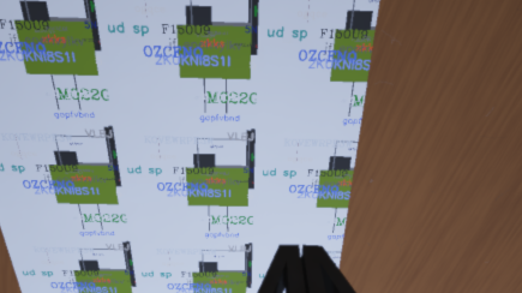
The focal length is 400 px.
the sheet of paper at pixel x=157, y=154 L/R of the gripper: left
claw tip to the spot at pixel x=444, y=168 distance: 0.16 metres
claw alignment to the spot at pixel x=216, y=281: left by 0.04 metres / down by 0.12 metres
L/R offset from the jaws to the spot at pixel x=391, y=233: right by 0.07 metres
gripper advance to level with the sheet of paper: 0.12 metres
